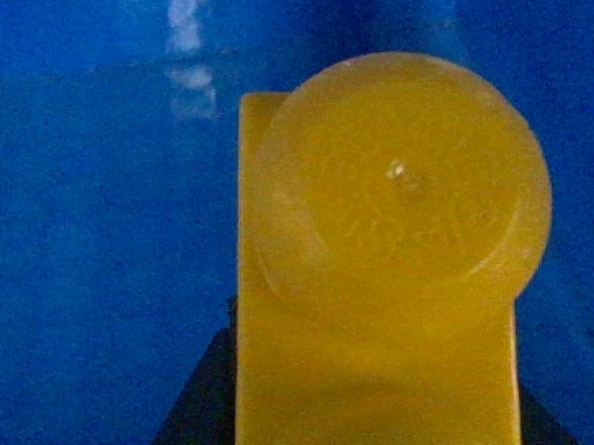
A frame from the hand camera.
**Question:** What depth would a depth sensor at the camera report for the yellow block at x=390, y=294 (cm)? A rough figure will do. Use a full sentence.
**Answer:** The yellow block at x=390, y=294 sits 6 centimeters from the camera.

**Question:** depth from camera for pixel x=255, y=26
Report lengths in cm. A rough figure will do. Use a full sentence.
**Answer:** Seen from the camera, pixel x=255, y=26 lies at a depth of 40 centimeters.

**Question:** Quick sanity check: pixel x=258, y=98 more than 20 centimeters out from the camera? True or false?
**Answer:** false

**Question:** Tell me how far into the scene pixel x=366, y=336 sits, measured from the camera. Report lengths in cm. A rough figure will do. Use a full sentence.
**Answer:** The depth of pixel x=366, y=336 is 7 centimeters.

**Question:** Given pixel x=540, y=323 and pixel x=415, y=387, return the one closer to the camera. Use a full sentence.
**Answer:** Between pixel x=415, y=387 and pixel x=540, y=323, the nearer to the camera turns out to be pixel x=415, y=387.

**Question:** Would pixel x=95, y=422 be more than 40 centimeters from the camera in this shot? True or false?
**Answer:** false

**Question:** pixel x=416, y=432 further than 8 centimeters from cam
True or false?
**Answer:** false

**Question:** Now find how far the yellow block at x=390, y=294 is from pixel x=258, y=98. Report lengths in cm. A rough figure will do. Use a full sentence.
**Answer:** As the crow flies, pixel x=258, y=98 to the yellow block at x=390, y=294 is 3 centimeters.

